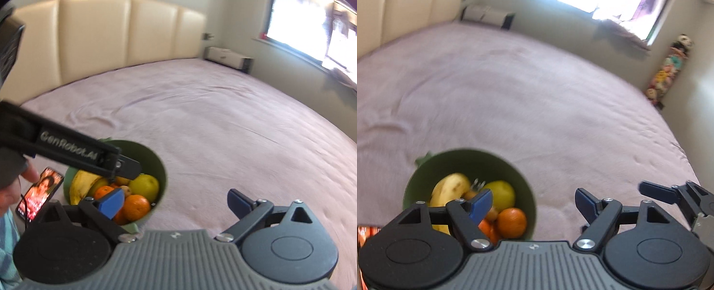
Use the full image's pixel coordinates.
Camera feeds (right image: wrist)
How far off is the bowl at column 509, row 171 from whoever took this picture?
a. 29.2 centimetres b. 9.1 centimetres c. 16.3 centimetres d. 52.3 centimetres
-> a.
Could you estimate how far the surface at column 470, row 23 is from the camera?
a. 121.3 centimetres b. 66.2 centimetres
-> a.
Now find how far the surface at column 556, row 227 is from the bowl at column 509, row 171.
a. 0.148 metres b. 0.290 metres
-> a.
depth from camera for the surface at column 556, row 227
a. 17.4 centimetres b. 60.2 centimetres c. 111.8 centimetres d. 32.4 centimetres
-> d.
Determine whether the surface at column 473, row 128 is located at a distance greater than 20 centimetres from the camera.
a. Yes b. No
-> a.
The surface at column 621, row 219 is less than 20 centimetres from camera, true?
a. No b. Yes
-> b.
